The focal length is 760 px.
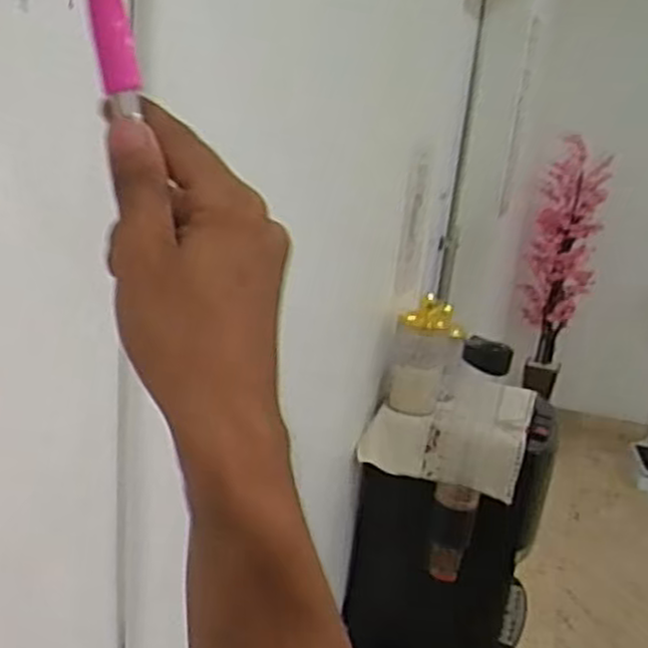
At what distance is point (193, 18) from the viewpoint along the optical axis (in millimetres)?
1149

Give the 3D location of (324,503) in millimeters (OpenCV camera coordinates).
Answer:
(0, 364, 1531)

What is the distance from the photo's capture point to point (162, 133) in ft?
0.929

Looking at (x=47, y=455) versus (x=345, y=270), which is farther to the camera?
(x=345, y=270)

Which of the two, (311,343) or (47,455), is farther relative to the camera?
(311,343)

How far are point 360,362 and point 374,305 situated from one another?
114 mm

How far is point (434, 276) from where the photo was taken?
290.8cm

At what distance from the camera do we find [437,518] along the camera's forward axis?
1473 mm

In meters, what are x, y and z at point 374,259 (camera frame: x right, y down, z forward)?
(0.091, -0.118, 1.492)

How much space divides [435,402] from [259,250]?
1.297 meters

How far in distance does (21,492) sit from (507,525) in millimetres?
1137

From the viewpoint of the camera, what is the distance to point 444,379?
1.547m

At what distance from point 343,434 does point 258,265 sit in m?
1.263

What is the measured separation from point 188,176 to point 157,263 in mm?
37

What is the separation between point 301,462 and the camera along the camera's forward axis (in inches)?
60.10

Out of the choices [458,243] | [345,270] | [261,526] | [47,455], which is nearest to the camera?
[261,526]

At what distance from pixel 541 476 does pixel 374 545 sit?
0.353m

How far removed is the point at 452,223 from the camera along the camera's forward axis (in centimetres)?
289.9

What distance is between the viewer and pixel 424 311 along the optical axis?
1506 mm

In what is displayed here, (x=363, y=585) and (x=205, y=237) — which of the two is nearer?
(x=205, y=237)

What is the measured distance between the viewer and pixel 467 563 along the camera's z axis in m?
1.475

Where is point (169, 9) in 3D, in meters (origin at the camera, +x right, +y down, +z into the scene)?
(-0.225, -0.453, 1.127)

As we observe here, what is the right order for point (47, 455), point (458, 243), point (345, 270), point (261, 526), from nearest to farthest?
point (261, 526)
point (47, 455)
point (345, 270)
point (458, 243)
